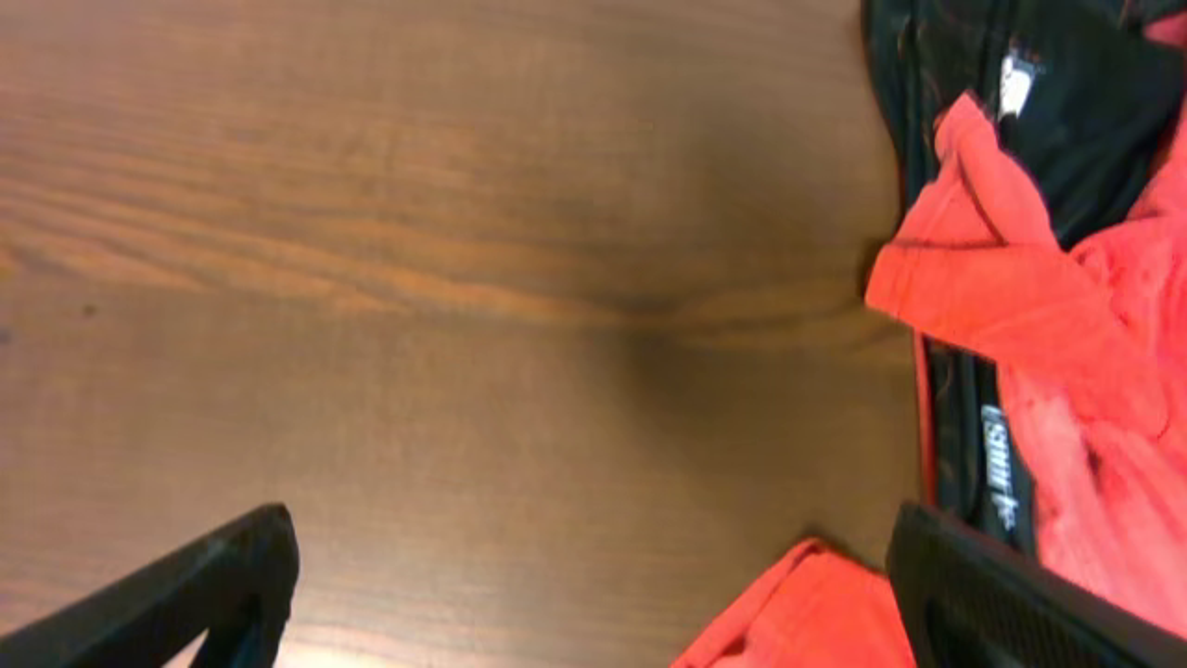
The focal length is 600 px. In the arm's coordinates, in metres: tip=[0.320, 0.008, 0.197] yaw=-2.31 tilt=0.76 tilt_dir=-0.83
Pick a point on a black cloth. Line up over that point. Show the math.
Black cloth: pixel (1089, 123)
Spot straight below the gripper: (553, 542)
Gap right in the image ~ 0.303 m
Gap up in the image ~ 0.230 m
Image right, in the arm's axes = (cos(yaw), sin(yaw)) = (cos(-2.31), sin(-2.31)) = (-0.674, -0.739)
Image up, in the arm's axes = (-sin(yaw), cos(yaw)) = (0.739, -0.674)
Move = gap right * image right + gap up * image up = 0.303 * (-0.674, -0.739) + 0.230 * (0.739, -0.674) = (-0.034, -0.379) m
Target = tip + move = (0.320, 0.008) + (-0.034, -0.379) = (0.286, -0.371) m
Distance to move = sqrt((-0.034)**2 + (-0.379)**2) = 0.381 m
Lined up before moving (within 0.02 m)? 0.381 >= 0.02, so no
